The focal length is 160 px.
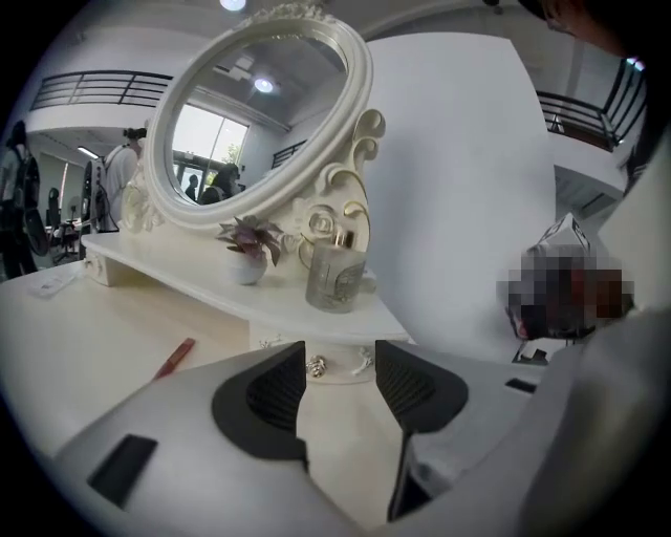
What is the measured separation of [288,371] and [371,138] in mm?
319

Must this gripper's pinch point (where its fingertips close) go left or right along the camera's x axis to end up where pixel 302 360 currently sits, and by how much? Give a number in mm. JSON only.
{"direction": "left", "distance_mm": 29}

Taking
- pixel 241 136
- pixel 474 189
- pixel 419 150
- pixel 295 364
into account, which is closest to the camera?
pixel 295 364

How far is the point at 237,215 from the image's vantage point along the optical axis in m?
0.229

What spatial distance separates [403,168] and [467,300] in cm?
47.3

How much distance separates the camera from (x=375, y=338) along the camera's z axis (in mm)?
154

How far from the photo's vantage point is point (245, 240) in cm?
16.6

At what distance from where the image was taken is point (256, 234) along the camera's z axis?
182 millimetres

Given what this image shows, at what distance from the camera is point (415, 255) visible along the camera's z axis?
46.1 centimetres

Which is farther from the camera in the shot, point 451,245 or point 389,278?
point 389,278

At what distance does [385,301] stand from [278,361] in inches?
19.78

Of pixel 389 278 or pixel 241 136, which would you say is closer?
pixel 389 278

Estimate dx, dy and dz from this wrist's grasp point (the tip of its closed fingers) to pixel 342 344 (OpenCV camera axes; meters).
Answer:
(-0.003, 0.028, 0.046)

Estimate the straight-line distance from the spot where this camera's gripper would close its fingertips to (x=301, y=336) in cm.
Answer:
5.4

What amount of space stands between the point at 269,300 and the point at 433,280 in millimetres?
438

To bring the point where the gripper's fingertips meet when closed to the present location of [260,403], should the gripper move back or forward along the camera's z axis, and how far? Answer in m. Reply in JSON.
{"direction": "back", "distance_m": 0.060}

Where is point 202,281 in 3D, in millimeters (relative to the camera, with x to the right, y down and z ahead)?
(-173, 19, 167)

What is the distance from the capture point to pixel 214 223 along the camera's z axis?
0.754 ft

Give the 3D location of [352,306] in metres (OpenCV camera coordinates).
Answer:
(0.020, 0.052, 0.199)

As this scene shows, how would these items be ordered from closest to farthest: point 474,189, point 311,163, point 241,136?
point 311,163 → point 474,189 → point 241,136

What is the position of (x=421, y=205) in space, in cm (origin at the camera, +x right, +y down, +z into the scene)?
(26.5, -19.4, 44.5)

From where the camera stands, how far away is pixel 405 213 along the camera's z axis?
0.483 m

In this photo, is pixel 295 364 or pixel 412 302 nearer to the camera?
pixel 295 364

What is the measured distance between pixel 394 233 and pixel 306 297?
1.384 ft

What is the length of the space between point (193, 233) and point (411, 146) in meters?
0.686

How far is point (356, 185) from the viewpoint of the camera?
241mm

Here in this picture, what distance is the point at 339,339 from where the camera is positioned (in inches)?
5.68
